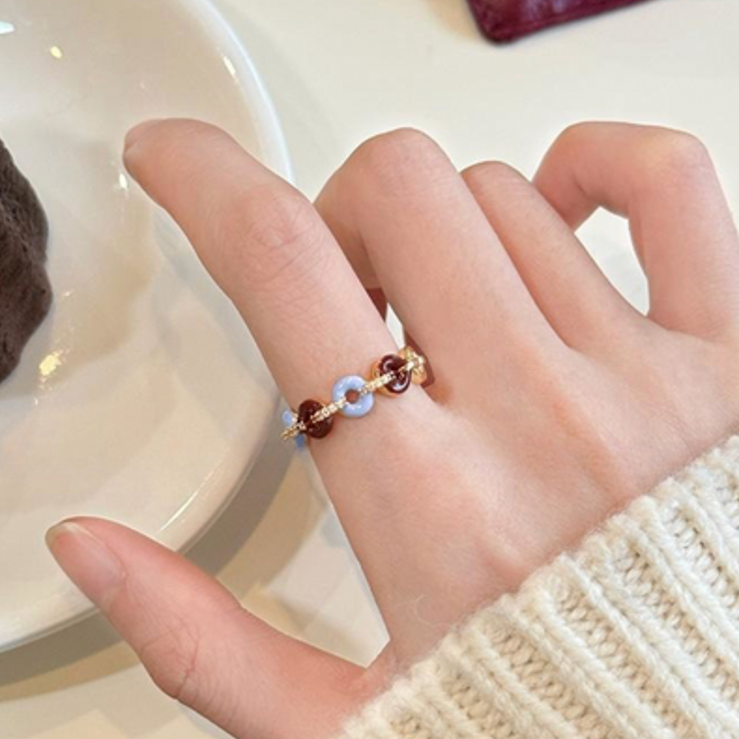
Actual length of the beaded ring, please.
[a] 0.044 metres
[b] 0.021 metres
[b]

